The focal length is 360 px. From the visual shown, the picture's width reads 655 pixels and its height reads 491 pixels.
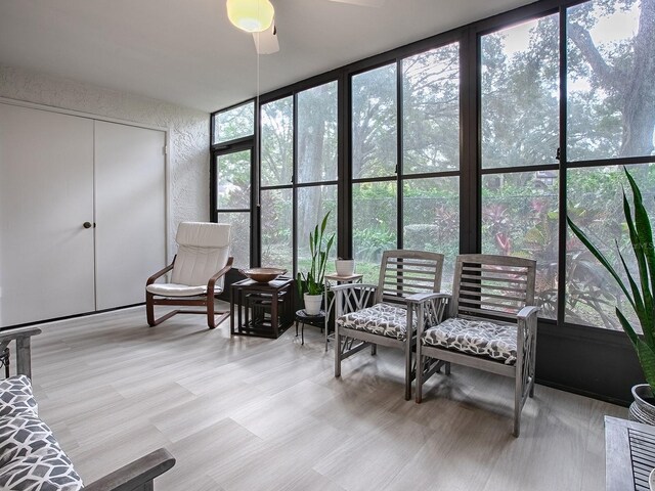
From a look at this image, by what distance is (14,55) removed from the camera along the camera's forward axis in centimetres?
338

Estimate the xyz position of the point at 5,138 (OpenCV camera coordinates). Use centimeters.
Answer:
(-319, -106, 360)

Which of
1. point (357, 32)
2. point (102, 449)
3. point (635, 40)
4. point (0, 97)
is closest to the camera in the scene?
point (102, 449)

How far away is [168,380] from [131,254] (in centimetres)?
253

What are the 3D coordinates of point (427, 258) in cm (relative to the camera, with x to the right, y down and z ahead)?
(77, 10, 280)

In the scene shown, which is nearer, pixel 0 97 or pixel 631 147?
pixel 631 147

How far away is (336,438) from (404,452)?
0.35 metres

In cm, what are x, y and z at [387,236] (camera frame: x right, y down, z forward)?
(55, -8, 332)

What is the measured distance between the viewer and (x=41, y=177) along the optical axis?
3822 mm

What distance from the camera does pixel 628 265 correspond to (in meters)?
2.24

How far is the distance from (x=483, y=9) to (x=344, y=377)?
2.80m

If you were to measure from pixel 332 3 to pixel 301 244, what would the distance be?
2.33 meters

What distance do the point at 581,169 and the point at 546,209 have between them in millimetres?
321

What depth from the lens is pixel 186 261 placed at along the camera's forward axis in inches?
170

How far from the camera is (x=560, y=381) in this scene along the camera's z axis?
96.6 inches

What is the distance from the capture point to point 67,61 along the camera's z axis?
3.51m

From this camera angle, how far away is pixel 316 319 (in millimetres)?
3352

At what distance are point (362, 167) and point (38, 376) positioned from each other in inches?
121

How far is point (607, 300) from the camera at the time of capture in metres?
2.31

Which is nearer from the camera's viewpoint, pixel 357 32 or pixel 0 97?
pixel 357 32

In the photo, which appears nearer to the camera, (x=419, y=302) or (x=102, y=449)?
(x=102, y=449)

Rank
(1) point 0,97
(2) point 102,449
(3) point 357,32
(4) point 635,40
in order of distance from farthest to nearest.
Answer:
(1) point 0,97
(3) point 357,32
(4) point 635,40
(2) point 102,449

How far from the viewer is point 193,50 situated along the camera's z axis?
10.6 ft
